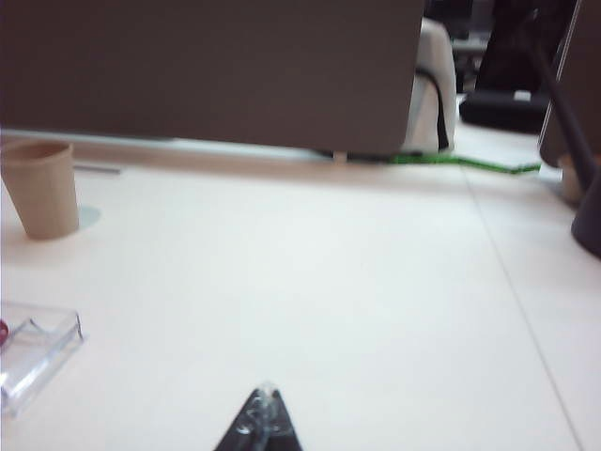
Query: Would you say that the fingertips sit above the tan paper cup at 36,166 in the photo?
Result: No.
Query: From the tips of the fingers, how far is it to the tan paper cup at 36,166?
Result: Distance is 43.3 cm.
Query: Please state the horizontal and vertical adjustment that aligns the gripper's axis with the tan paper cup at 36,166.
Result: Move the gripper 26.7 cm to the left and 9.3 cm down.
